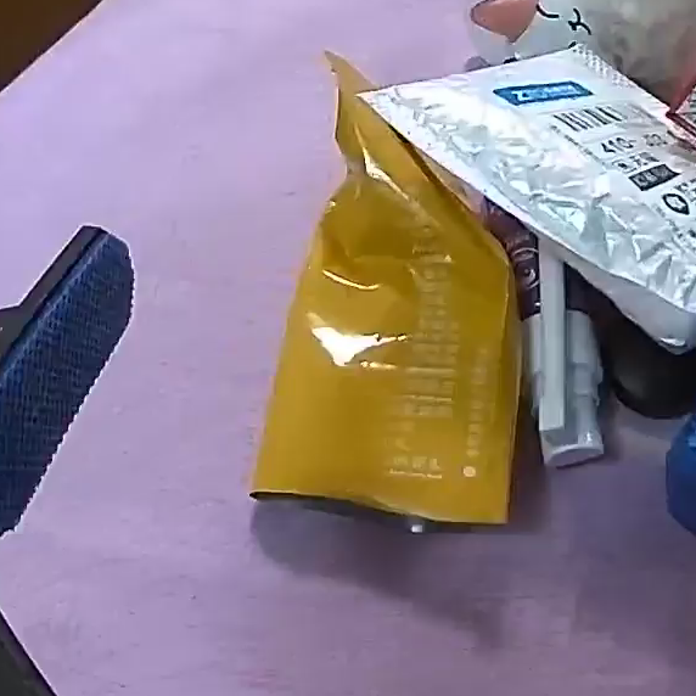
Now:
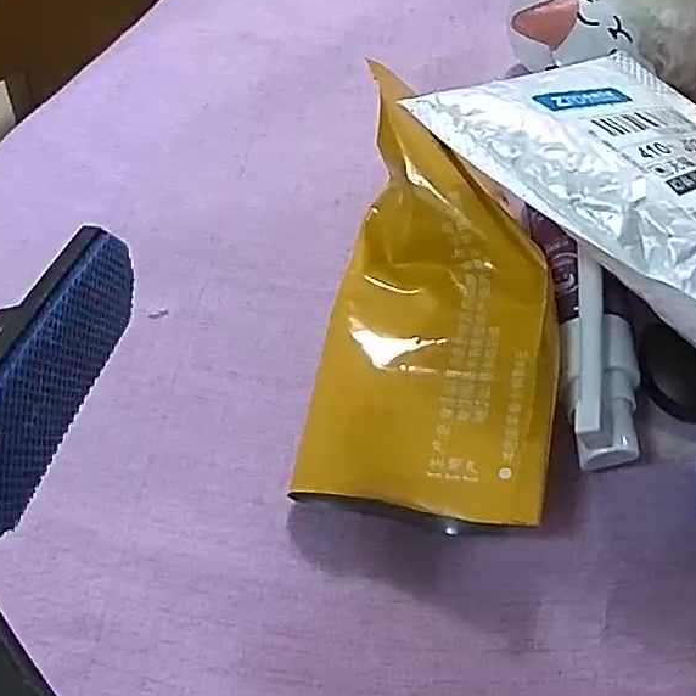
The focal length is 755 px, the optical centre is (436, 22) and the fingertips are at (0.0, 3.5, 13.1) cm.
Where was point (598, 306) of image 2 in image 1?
[559, 301]
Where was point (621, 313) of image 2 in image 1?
[583, 309]
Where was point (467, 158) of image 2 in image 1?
[428, 153]
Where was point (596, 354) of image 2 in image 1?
[559, 350]
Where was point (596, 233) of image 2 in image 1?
[559, 229]
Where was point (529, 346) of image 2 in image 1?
[491, 342]
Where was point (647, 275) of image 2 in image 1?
[611, 272]
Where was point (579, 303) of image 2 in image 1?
[541, 299]
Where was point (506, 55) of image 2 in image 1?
[465, 47]
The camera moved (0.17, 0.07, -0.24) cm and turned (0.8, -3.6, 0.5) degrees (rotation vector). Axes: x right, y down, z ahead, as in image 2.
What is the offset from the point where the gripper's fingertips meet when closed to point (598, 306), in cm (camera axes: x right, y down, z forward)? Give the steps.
Match in image 1: (559, 301)
Lens distortion: too large to triangulate
Estimated depth ≈ 15.7 cm
Right of the camera ≈ 3.6 cm
Down from the camera ≈ 6.3 cm
From the fingertips = (right, down, depth) − fingertips = (3.6, 6.3, 15.7) − (0.0, 3.5, 13.1) = (3.6, 2.8, 2.6) cm
Between the fingers? no
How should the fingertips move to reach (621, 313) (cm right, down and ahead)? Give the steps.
Match in image 1: (583, 309)
Lens distortion: too large to triangulate
Estimated depth ≈ 15.9 cm
Right of the camera ≈ 4.2 cm
Down from the camera ≈ 6.6 cm
From the fingertips = (right, down, depth) − fingertips = (4.2, 6.6, 15.9) − (0.0, 3.5, 13.1) = (4.2, 3.1, 2.8) cm
Between the fingers? no
